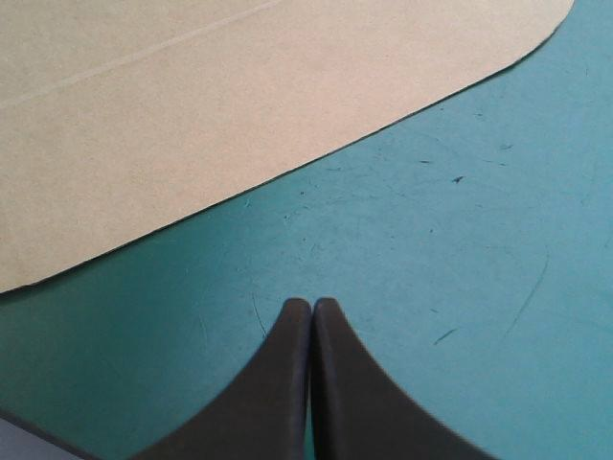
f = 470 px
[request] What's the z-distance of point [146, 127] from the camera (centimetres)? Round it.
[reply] I'd estimate 25 centimetres.
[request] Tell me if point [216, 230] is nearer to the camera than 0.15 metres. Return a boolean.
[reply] False
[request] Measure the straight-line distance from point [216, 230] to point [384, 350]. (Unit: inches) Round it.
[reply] Looks like 4 inches.
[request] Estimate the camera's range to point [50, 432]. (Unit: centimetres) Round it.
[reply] The depth is 20 centimetres.
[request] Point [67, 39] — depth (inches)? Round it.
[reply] Estimated at 11 inches.
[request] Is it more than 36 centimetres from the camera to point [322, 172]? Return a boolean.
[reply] False
